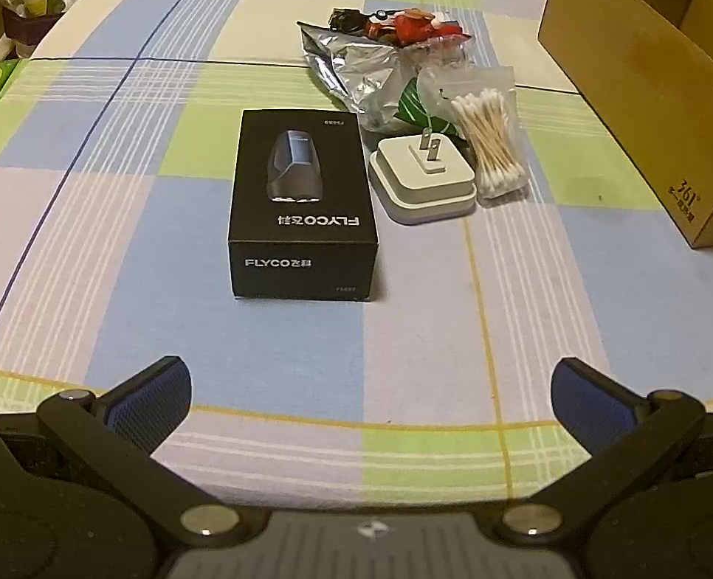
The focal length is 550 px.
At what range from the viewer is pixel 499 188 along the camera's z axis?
369 millimetres

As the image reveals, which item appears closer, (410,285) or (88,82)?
(410,285)

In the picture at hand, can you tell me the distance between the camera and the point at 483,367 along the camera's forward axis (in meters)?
0.294

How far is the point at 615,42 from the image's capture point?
0.416 metres

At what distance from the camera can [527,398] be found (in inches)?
11.17

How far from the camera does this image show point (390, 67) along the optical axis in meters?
0.415

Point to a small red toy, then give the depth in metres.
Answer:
[412, 26], 0.471 metres

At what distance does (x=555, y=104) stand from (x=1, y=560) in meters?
0.529

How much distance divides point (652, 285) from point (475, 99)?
0.182m

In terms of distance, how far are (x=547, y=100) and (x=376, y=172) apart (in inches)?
9.02

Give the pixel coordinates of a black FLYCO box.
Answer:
[304,202]

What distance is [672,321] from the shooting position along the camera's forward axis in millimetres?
323

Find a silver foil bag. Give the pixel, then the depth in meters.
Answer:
(356, 71), 0.427 meters

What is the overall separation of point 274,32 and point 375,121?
21.3 centimetres

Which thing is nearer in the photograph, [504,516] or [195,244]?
[504,516]

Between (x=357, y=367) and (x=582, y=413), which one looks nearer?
(x=582, y=413)

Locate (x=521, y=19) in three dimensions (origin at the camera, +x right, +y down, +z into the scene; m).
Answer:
(0.202, -0.326, 0.593)

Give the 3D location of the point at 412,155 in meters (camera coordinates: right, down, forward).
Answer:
(0.037, -0.089, 0.359)

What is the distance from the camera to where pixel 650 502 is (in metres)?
0.060

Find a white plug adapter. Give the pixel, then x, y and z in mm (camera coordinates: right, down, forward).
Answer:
(424,178), at (43, -71, 346)

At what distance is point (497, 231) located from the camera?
14.26 inches
